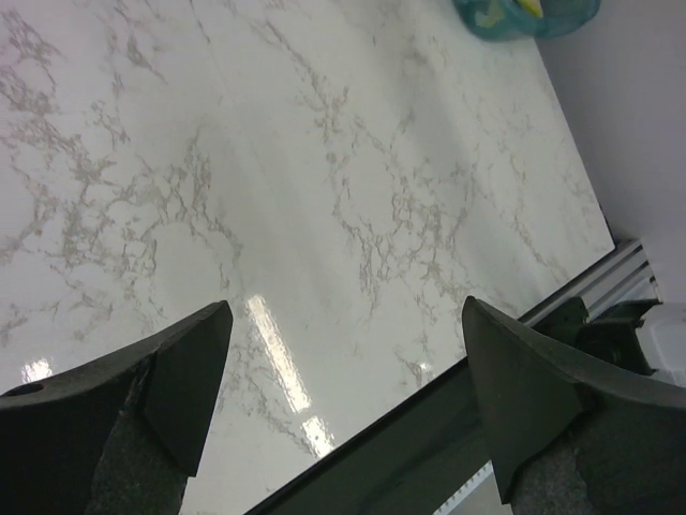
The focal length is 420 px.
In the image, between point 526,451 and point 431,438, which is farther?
point 431,438

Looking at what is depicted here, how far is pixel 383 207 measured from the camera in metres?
0.491

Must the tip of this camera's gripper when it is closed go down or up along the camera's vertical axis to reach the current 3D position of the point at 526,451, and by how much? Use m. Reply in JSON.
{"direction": "down", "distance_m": 0.026}

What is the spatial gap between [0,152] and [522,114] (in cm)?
62.9

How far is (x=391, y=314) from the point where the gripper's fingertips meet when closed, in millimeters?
334

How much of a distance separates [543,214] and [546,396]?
592mm

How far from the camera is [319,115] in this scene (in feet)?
1.541

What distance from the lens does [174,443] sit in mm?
102

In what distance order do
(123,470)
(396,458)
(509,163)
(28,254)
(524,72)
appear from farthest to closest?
(524,72) → (509,163) → (396,458) → (28,254) → (123,470)

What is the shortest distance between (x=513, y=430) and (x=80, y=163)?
39.2cm

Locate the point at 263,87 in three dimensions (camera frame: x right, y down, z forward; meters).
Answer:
(-0.091, -0.182, 0.444)

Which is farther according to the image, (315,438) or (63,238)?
(315,438)

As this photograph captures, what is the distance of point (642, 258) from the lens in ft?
2.346

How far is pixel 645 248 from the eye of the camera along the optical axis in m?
0.718

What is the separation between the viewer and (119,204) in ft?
1.205

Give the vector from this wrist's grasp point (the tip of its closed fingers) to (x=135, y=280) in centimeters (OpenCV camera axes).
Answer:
(-18.5, 0.0, 21.6)

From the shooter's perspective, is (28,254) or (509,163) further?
(509,163)

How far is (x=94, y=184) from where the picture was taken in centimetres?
36.1

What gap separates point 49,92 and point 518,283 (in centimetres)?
56.3

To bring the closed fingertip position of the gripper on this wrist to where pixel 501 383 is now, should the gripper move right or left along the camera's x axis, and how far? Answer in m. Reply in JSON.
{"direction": "right", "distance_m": 0.043}

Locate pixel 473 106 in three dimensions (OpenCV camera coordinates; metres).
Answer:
(0.172, -0.212, 0.581)

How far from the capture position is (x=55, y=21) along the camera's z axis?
1.194 feet

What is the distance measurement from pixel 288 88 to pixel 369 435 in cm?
38.3

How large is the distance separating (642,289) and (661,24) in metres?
0.403

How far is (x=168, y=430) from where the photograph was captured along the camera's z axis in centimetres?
9.9

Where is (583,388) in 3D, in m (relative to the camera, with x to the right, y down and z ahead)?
(0.044, 0.024, 0.078)

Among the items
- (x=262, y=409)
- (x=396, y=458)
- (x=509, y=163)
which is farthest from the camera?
(x=509, y=163)
